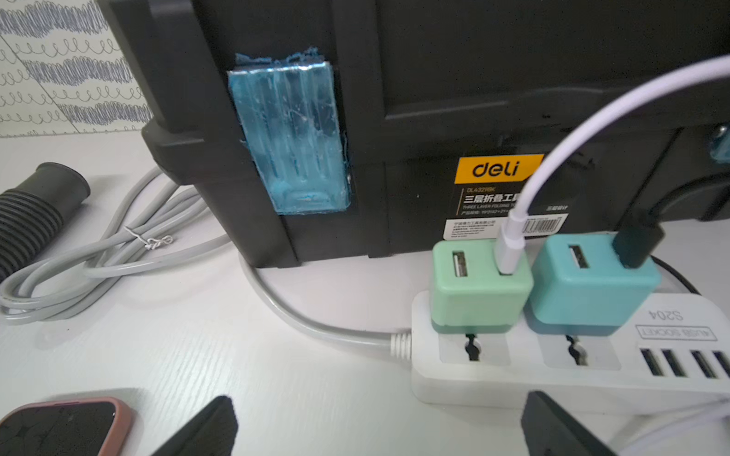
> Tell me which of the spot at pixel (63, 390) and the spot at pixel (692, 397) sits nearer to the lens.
the spot at pixel (692, 397)
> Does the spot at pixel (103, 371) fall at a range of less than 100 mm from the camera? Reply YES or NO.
NO
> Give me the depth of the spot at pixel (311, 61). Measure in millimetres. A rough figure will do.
about 135 mm
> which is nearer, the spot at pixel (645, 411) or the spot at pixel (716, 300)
the spot at pixel (645, 411)
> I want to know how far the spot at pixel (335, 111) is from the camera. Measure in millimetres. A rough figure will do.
about 144 mm
